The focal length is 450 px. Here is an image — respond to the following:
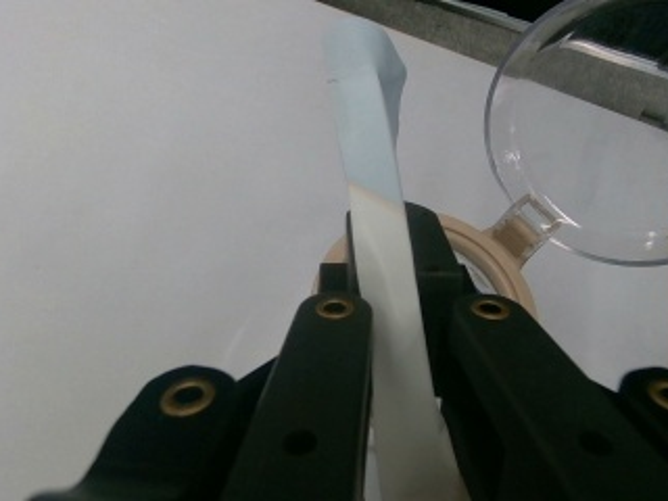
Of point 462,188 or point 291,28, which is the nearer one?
point 462,188

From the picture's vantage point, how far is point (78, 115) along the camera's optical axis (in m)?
0.286

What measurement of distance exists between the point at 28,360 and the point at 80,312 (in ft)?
0.100

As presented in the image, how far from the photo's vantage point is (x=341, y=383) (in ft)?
0.200

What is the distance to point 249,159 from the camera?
0.283 m

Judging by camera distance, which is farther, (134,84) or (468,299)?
(134,84)

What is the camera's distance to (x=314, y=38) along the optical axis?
336 millimetres

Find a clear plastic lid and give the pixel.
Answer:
(646,126)

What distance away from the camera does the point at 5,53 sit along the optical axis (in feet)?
0.989

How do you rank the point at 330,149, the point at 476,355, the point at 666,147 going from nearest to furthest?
1. the point at 476,355
2. the point at 330,149
3. the point at 666,147

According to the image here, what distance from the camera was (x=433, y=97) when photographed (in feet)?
1.054

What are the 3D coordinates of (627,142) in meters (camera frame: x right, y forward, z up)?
(0.217, 0.322, 0.080)

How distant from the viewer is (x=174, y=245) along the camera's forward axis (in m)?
0.254

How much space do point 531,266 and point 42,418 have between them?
269 mm

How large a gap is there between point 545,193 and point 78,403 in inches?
8.72

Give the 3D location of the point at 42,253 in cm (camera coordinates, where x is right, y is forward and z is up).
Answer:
(-15.4, 24.5, -0.2)

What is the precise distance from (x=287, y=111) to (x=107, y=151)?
0.113 meters

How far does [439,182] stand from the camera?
0.949 feet

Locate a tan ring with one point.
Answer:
(483, 245)
